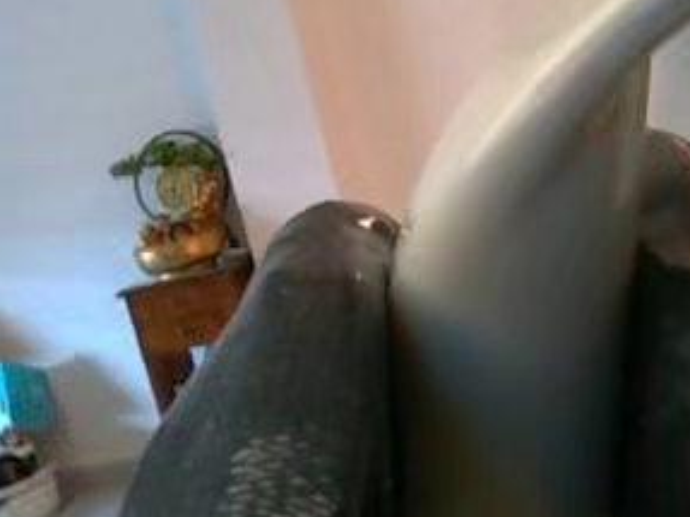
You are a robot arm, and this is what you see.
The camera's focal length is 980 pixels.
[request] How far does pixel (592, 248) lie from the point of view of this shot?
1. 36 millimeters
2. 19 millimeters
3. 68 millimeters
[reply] 3.
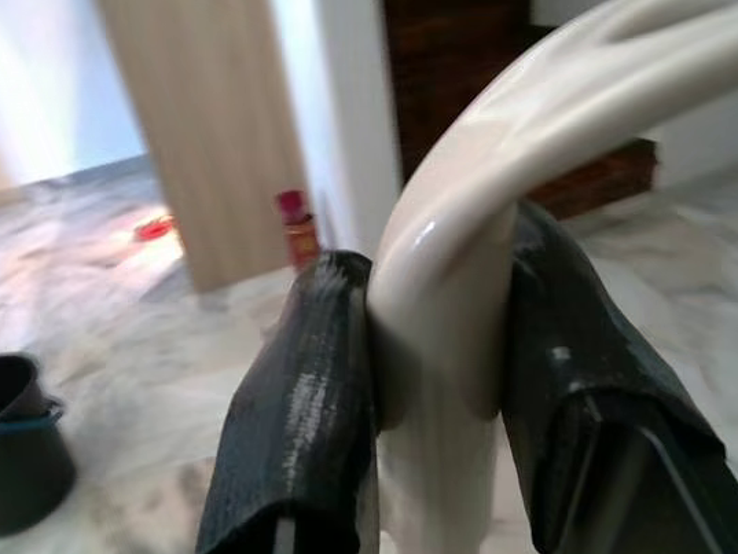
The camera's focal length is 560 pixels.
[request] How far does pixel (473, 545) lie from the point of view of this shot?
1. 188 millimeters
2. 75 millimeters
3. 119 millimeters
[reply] 3.
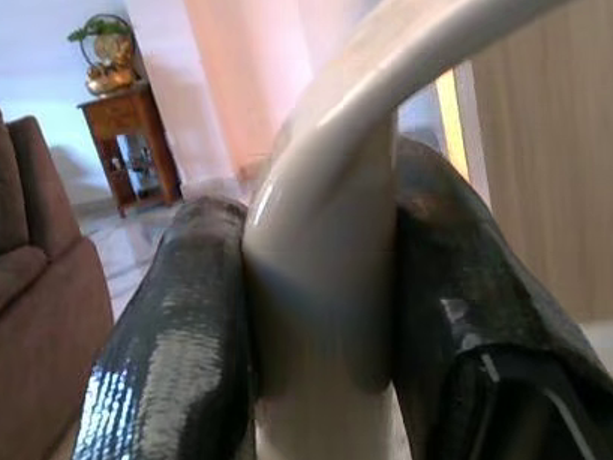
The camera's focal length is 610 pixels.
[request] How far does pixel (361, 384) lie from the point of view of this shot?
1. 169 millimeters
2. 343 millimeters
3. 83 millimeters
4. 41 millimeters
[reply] 3.
